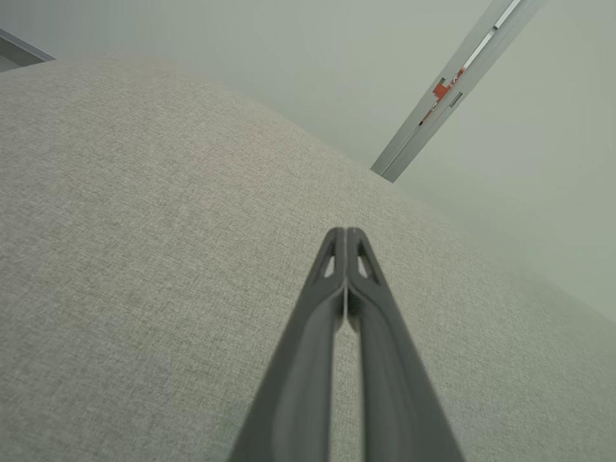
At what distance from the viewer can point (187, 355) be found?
176 mm

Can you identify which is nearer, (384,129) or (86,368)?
(86,368)

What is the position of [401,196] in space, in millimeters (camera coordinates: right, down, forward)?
(132, -49, 433)

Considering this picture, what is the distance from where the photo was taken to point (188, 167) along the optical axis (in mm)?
270

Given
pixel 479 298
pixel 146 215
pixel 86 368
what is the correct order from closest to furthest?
pixel 86 368 < pixel 146 215 < pixel 479 298

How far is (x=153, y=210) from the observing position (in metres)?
0.23

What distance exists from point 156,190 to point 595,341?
59.7 cm

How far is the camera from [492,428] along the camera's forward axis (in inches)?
8.99

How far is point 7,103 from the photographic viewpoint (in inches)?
9.59

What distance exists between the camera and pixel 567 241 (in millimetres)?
786

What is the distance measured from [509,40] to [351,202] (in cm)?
53.9

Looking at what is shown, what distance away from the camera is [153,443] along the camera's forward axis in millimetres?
149

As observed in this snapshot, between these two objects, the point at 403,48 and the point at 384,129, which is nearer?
the point at 403,48

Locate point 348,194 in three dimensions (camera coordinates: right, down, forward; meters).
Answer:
(0.047, -0.043, 0.359)

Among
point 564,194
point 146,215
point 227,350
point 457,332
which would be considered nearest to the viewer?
point 227,350

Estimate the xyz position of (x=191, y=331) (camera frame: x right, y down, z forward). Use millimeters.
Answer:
(-66, 57, 185)

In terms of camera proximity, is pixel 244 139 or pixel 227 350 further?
pixel 244 139

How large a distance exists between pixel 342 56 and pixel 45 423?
0.71 metres

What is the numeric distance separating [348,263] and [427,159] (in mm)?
740

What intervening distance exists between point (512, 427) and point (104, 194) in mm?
352

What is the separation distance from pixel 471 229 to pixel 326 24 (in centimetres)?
62.2

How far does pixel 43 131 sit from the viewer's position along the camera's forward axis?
0.23m

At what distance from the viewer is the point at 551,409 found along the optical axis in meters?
0.27
